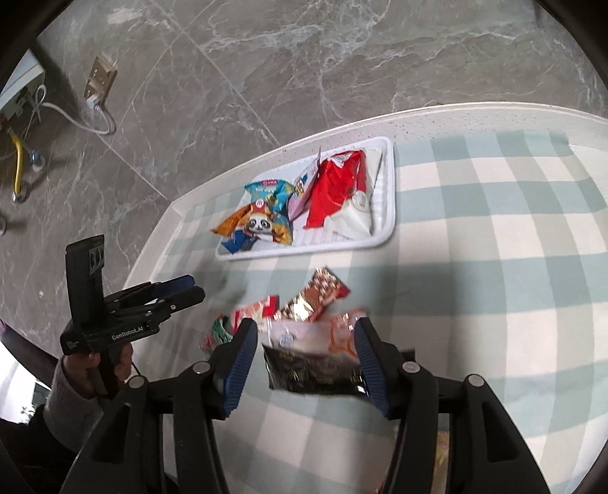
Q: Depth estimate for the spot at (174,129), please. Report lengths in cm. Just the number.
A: 38.7
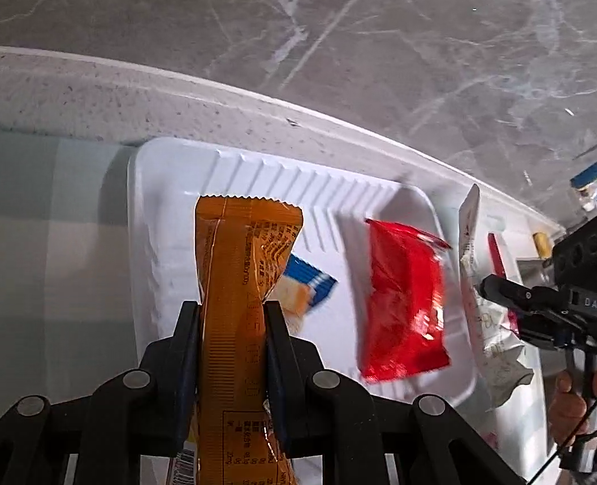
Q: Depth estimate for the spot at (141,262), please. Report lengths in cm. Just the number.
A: 14.3
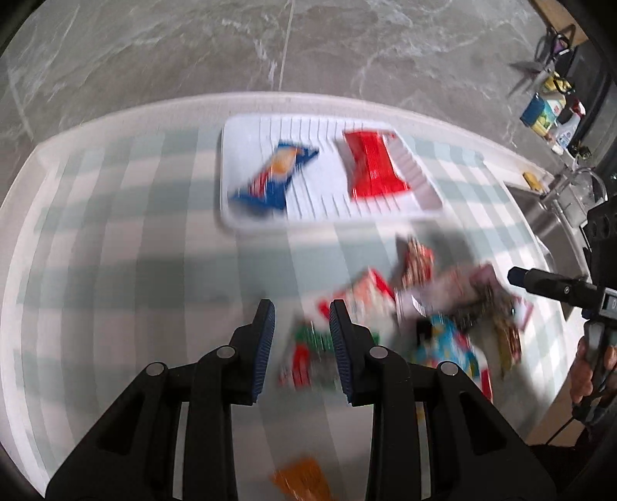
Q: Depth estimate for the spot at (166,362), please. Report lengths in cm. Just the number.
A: 16.1
